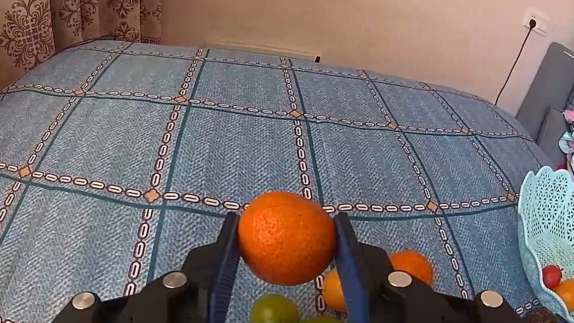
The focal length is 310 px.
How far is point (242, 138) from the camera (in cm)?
30.5
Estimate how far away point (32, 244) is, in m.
0.164
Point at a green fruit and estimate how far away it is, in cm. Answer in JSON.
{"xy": [275, 317], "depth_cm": 16.0}
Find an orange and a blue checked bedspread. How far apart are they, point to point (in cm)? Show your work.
Orange: at (286, 235), depth ≈ 10.2 cm
Blue checked bedspread: at (112, 162), depth ≈ 24.1 cm
Offset in the image plane ≈ 15.1 cm
Depth offset = 24.1 - 10.2 = 13.9 cm
Distance = sqrt(offset in the image plane^2 + depth offset^2) = sqrt(15.1^2 + 13.9^2) = 20.5 cm
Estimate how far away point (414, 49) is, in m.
1.126
